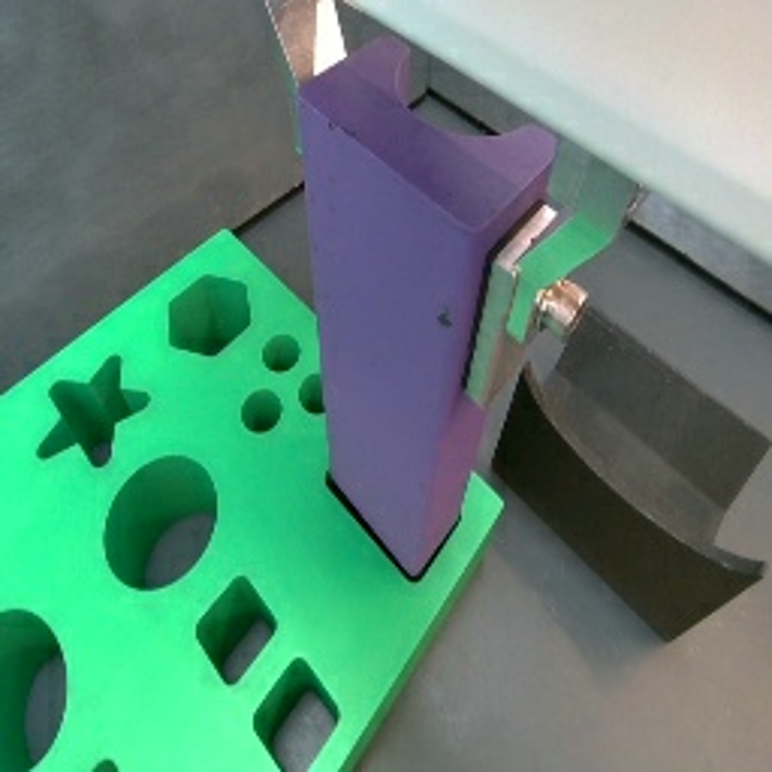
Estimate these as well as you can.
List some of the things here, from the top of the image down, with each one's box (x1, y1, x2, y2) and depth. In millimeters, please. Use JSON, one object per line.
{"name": "green shape sorting board", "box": [0, 232, 501, 772], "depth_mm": 272}
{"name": "black curved block", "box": [495, 311, 769, 639], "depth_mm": 299}

